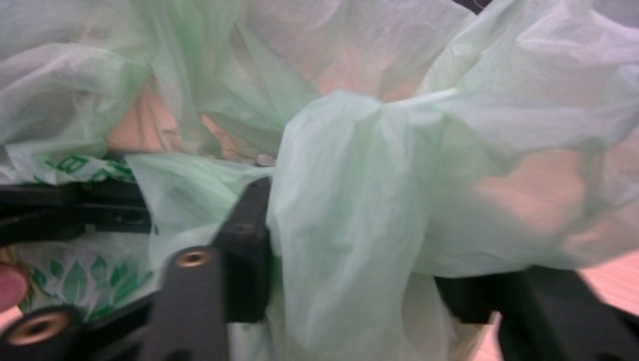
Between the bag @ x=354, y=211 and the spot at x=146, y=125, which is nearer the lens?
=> bag @ x=354, y=211
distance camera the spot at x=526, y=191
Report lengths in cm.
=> 6.7
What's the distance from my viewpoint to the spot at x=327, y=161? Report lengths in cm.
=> 7.4
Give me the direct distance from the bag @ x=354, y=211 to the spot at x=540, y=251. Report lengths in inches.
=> 1.5
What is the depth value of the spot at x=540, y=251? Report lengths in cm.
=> 6.6
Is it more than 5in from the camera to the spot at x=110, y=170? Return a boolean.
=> false
